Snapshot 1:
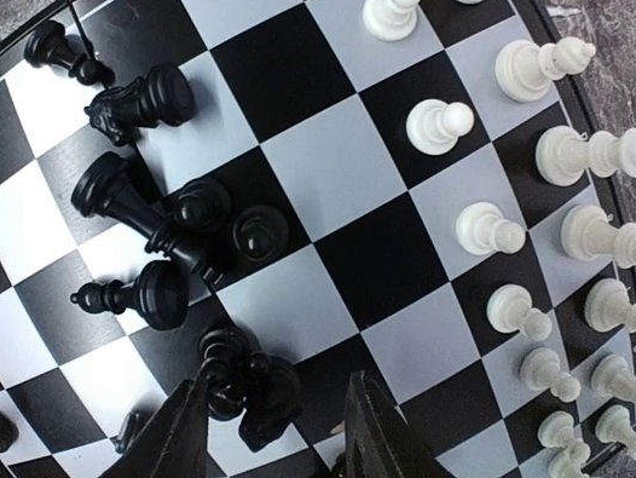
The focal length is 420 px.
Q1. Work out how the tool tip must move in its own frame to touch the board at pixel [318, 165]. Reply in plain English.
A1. 1.2 centimetres to the right, 4.3 centimetres up and 4.5 centimetres forward, relative to the hand.

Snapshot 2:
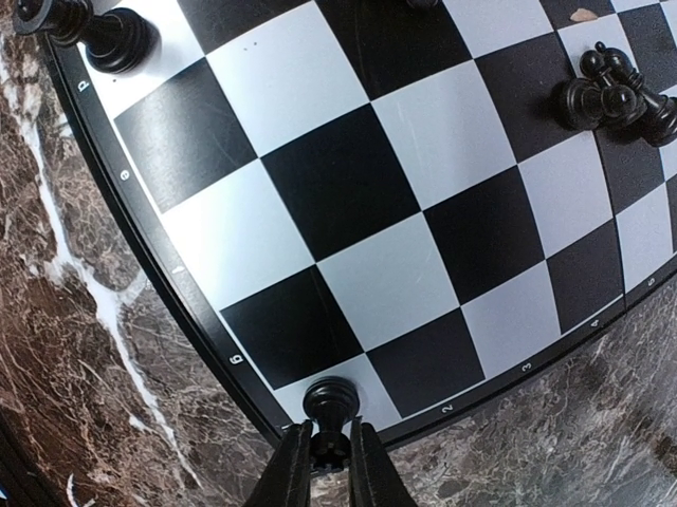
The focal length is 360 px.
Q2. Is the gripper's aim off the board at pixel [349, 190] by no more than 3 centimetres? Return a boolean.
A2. false

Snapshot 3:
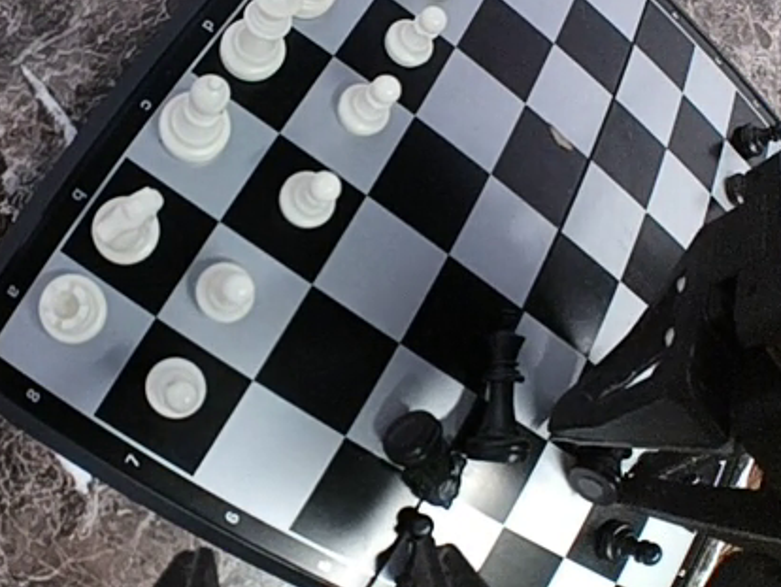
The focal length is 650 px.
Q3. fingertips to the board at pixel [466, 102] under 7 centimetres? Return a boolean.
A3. false

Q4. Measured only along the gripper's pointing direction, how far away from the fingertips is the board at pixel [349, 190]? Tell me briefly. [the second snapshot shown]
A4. About 2.8 centimetres.

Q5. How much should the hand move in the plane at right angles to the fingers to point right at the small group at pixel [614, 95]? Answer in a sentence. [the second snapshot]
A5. I'd say 7.2 centimetres to the right and 9.5 centimetres up.

